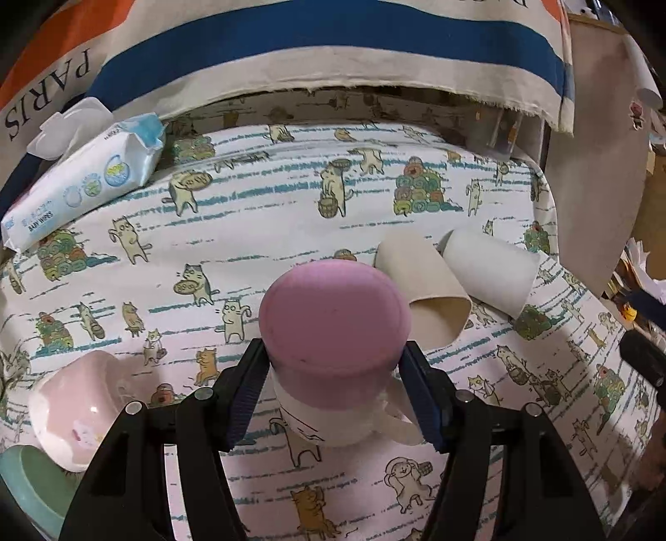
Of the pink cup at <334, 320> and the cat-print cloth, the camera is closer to the pink cup.
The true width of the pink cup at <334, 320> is 0.064m.
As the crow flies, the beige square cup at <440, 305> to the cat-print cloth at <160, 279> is 0.278m.
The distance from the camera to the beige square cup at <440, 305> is 0.238m.
